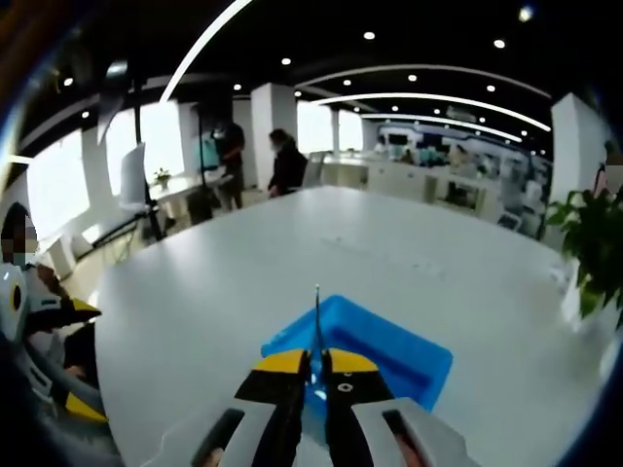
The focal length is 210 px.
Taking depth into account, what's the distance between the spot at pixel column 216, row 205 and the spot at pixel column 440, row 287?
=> approx. 2.36 m
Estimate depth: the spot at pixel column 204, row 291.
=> approx. 0.35 m
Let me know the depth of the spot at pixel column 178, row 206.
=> approx. 2.38 m
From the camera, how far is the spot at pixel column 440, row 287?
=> approx. 0.33 m
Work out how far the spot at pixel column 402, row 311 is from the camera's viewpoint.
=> approx. 0.29 m
